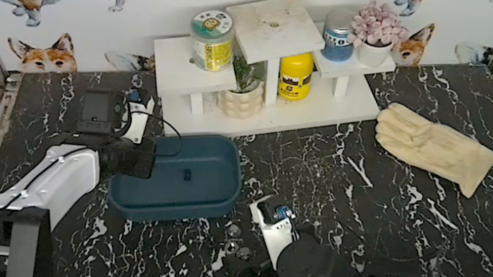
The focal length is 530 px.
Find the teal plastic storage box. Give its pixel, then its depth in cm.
(199, 177), 105.4 cm
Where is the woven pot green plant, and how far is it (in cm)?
(245, 101), 108.1 cm
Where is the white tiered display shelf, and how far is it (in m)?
(280, 72), 1.098 m
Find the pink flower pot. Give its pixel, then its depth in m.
(374, 32), 0.946 m
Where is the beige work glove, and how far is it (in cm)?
(450, 155), 108.4 cm
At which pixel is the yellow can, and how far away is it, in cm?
(297, 70), 109.5 cm
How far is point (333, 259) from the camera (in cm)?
57.3
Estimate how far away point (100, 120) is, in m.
0.77
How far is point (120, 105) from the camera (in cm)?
80.4
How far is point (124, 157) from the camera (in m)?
0.83
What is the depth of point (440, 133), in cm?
111.4
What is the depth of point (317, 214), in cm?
100.2
